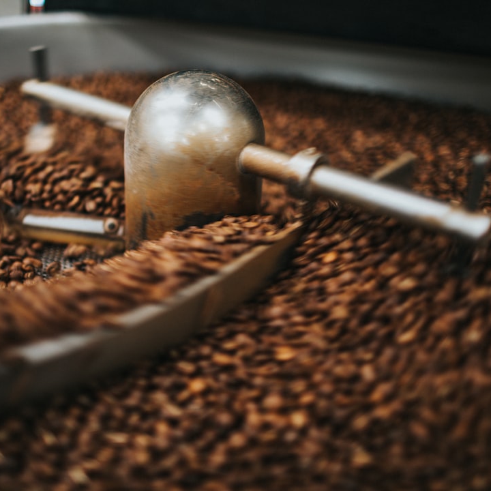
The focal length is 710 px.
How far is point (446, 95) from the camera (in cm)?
93.1
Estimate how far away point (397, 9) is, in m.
0.940
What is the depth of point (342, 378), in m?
0.458
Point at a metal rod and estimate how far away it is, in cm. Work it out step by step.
Location: (398, 204)
Endpoints: (310, 177), (488, 230)
Span in the image = √((488 - 310)² + (230 - 177)²) = 186 px
Physical span ≈ 12.6 cm
Depth = focal length · physical span / span in the image = 710 · 12.6 / 186 = 48.1 cm
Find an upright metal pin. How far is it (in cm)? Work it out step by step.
Location: (44, 124)
Endpoints: (41, 46), (41, 151)
Span in the image = 151 - 46 = 105 px
Physical span ≈ 12.4 cm
Depth = focal length · physical span / span in the image = 710 · 12.4 / 105 = 83.8 cm
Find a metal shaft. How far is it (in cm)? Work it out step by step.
Location: (284, 172)
Endpoints: (22, 86), (489, 227)
Span in the image = √((489 - 22)² + (227 - 86)²) = 488 px
Physical span ≈ 35.5 cm
Depth = focal length · physical span / span in the image = 710 · 35.5 / 488 = 51.6 cm
